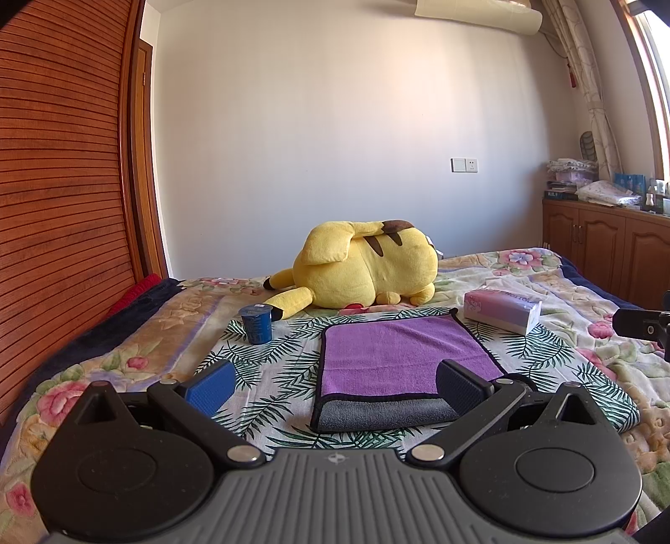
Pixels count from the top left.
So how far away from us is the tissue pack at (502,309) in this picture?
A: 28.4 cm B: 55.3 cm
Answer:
B: 55.3 cm
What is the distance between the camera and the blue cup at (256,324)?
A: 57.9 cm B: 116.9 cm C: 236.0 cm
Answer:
A: 57.9 cm
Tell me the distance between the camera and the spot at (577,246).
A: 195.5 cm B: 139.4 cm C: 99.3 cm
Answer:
B: 139.4 cm
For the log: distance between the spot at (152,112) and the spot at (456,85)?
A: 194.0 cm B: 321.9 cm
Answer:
A: 194.0 cm
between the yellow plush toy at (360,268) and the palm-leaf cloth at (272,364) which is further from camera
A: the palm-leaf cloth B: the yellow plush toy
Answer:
B: the yellow plush toy
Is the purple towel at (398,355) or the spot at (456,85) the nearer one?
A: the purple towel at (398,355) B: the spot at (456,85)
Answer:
A: the purple towel at (398,355)
